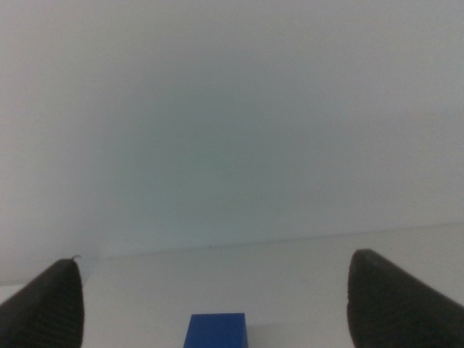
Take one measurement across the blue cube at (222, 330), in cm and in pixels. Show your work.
Actual size ≈ 5.1 cm
Opposite edges: (188, 330), (246, 330)
Size in the image = 246 - 188 = 58 px
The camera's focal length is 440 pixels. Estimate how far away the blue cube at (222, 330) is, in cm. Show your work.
Distance from the camera = focal length * actual size / size in the image = 440 * 5.1 / 58 = 38.7 cm
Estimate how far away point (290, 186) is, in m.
0.627
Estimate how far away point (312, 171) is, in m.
0.619
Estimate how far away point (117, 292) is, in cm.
57.3
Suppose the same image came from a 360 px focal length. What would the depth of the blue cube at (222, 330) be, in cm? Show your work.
Distance from the camera = focal length * actual size / size in the image = 360 * 5.1 / 58 = 31.7 cm
